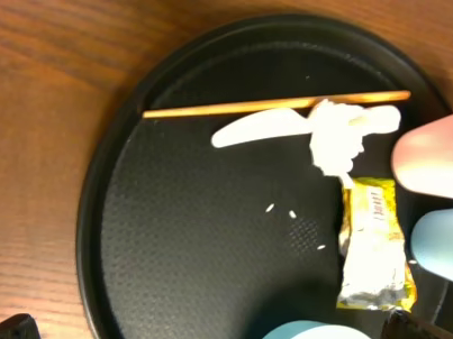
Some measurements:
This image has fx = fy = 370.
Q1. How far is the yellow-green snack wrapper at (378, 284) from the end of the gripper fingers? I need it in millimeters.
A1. roughly 251 millimeters

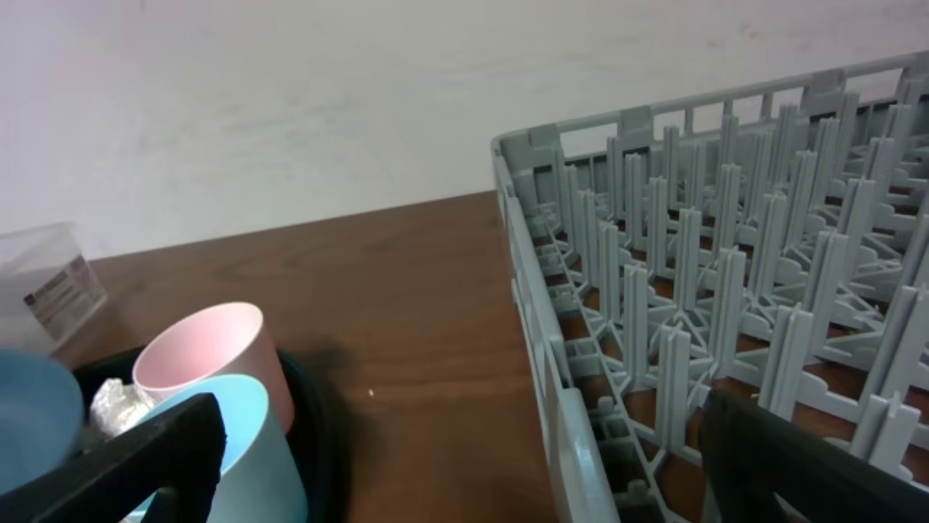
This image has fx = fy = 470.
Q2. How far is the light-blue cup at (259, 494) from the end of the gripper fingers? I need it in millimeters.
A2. roughly 162 millimeters

